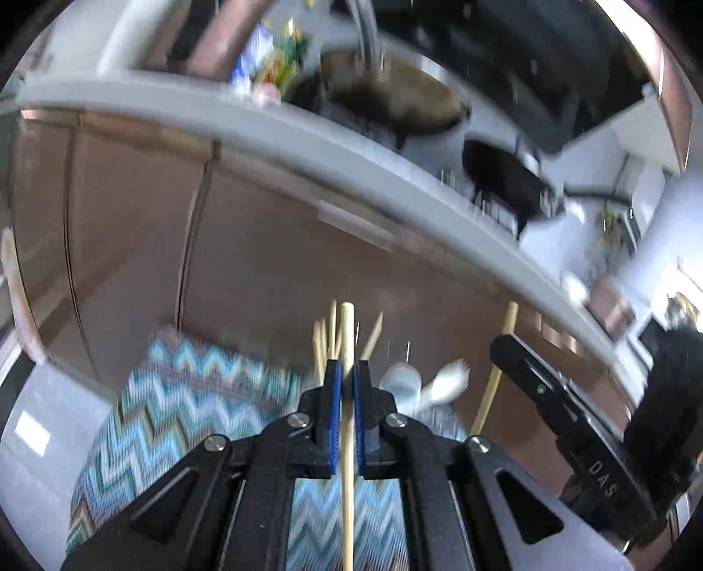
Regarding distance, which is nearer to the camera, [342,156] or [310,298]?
[342,156]

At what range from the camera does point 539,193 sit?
43.8cm

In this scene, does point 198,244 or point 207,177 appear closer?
point 207,177

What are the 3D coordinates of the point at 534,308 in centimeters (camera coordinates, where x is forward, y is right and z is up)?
(40.9, 34.3, -2.3)

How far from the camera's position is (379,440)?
7.6 cm

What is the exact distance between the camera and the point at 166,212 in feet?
0.878

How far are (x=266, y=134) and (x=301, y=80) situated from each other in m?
0.543

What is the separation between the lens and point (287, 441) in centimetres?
7.1

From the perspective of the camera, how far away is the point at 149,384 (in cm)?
27.3

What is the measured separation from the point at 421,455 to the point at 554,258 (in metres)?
1.382

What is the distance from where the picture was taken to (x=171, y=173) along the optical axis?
0.787 ft

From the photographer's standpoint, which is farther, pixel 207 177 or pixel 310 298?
pixel 310 298

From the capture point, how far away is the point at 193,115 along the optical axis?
20.0 cm

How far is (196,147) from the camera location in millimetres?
228

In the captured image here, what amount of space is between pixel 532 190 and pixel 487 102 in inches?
17.88

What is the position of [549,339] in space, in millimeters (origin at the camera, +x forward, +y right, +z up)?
(472, 450, -97)

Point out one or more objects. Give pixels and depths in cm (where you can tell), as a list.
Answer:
- zigzag-patterned cloth [175, 403]: 27.8 cm
- pale spoon [402, 380]: 33.7 cm
- wooden chopstick [346, 333]

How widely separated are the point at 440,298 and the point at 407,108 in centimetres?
33.6
